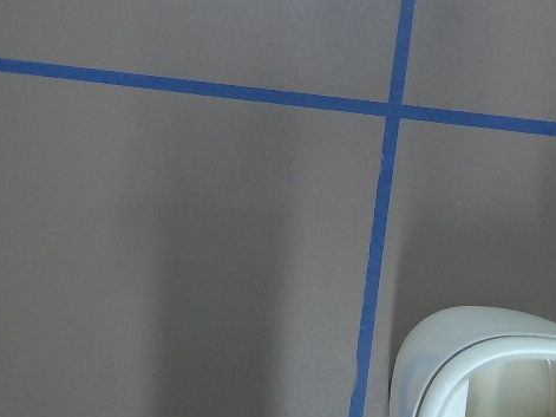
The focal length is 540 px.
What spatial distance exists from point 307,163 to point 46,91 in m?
0.207

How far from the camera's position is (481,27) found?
1.279 feet

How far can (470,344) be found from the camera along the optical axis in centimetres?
26.5

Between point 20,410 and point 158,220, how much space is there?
176 mm

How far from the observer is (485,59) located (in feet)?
1.278

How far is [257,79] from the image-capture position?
406 mm

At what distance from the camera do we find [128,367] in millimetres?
415

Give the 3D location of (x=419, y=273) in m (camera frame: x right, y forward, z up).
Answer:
(0.103, 0.395, -0.047)

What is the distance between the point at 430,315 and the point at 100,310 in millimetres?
242

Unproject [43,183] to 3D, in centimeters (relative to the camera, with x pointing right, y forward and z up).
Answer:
(-17.8, 42.1, 1.9)

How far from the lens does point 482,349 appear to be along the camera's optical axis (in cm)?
25.8

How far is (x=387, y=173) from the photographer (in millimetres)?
397

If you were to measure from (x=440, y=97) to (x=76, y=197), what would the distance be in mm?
283

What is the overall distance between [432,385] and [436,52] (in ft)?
0.799

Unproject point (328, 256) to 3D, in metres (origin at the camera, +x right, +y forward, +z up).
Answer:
(0.037, 0.401, -0.036)

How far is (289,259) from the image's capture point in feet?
1.324

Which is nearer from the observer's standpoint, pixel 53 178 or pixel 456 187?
pixel 456 187

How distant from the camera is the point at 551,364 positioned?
37.7 cm

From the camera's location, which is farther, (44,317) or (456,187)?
(44,317)

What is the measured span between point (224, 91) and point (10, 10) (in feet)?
0.591
